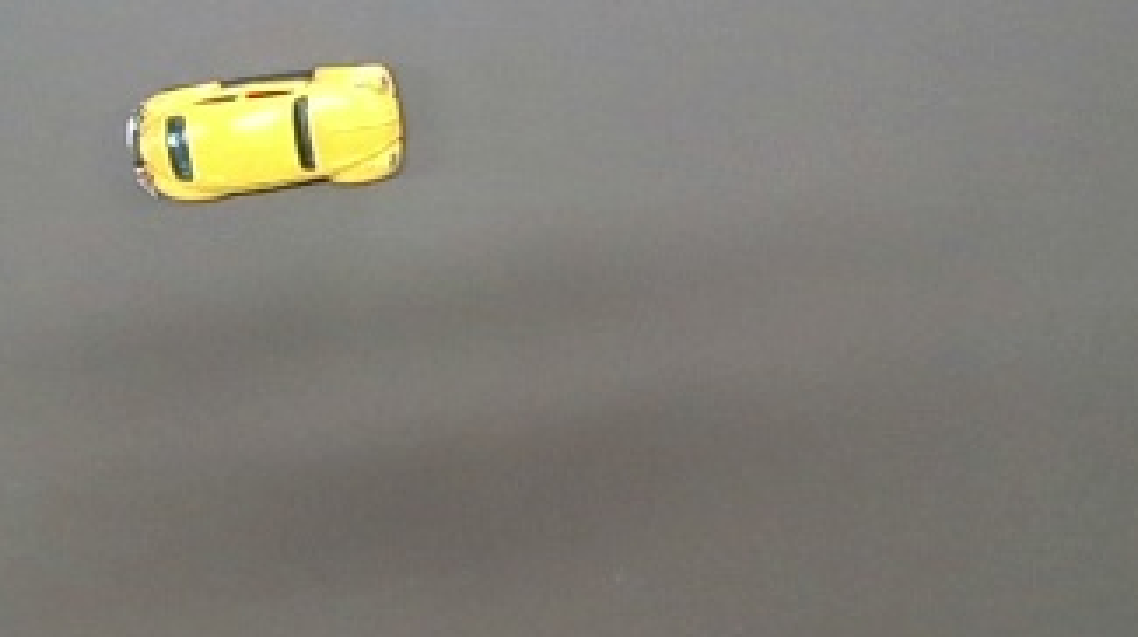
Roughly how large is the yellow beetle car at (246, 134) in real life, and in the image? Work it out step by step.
Actual size ≈ 10.8 cm
Opposite edges: (132, 147), (400, 118)
Apparent size = √((400 - 132)² + (147 - 118)²) = 270 px
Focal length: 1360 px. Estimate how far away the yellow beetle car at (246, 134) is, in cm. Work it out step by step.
Depth = focal length × actual size / apparent size = 1360 × 10.8 / 270 = 54.4 cm
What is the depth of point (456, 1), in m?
0.551
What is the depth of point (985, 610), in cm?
60.5
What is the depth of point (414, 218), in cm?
56.8
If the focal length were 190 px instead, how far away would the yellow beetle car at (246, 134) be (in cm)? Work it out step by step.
Depth = focal length × actual size / apparent size = 190 × 10.8 / 270 = 7.6 cm
